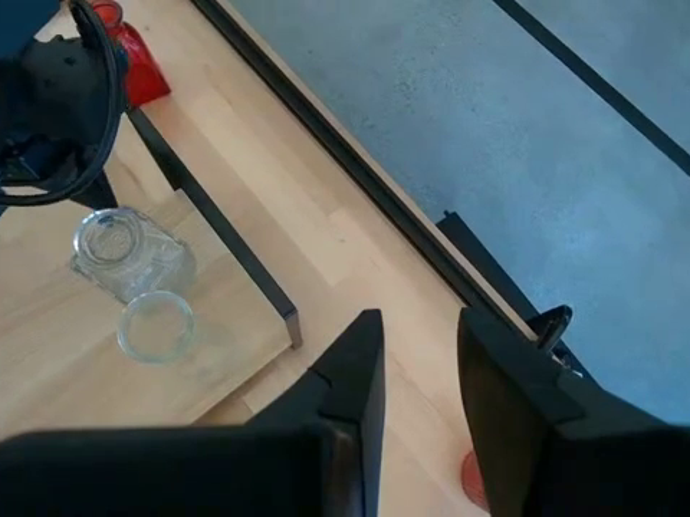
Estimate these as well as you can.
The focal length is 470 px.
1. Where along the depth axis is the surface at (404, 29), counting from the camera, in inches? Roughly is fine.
67
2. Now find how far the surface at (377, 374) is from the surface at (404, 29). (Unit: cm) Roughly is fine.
184
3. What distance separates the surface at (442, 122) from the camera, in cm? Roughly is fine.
158
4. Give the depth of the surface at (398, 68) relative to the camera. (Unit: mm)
1641
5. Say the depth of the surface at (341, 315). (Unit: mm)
498
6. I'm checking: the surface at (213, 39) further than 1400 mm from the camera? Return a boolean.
false
